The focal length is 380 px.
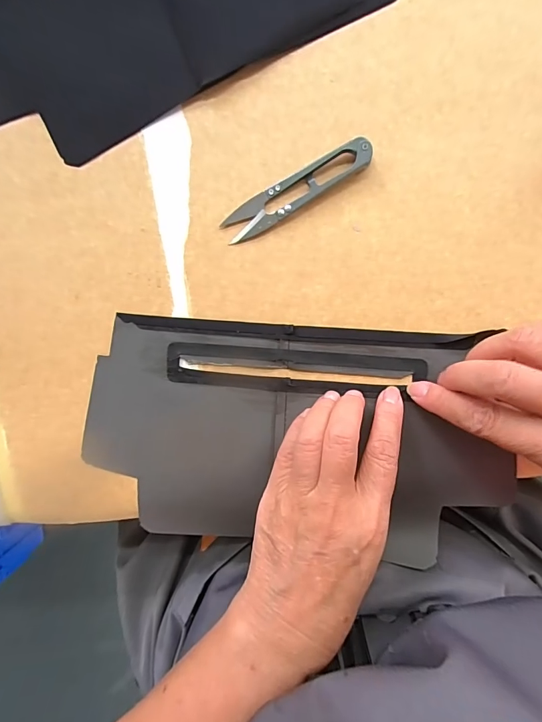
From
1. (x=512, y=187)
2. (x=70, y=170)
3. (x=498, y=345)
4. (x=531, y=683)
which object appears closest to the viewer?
(x=531, y=683)

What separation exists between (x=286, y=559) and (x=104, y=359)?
18.4 cm

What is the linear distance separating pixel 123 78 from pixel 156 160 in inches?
2.50

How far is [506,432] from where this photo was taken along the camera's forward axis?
0.207 m

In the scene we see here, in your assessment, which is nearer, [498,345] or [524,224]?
[498,345]

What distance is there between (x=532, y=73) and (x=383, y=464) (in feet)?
0.814

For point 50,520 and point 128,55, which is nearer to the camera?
point 128,55

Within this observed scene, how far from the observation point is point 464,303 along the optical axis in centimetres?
24.8

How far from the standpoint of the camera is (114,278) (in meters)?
0.274

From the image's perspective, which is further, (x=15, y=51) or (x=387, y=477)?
(x=15, y=51)

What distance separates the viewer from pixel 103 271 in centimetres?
27.5

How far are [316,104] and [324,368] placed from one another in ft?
0.557

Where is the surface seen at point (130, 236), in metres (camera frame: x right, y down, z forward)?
(-0.098, -0.087, 0.270)

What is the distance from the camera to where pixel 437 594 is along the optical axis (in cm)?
25.2

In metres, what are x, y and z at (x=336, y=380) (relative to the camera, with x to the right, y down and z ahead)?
(0.045, 0.013, 0.264)

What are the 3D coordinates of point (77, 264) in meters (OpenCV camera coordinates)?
(-0.139, -0.069, 0.277)

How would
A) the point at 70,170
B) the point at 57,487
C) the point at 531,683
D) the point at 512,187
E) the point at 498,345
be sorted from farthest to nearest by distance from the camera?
the point at 57,487 > the point at 70,170 > the point at 512,187 > the point at 498,345 > the point at 531,683

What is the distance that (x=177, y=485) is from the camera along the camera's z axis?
11.12 inches

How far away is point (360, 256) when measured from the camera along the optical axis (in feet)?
0.830

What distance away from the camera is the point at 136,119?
0.267 m

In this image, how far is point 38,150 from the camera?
0.879ft

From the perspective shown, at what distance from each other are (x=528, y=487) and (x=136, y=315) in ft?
1.205

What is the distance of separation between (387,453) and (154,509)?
177 mm
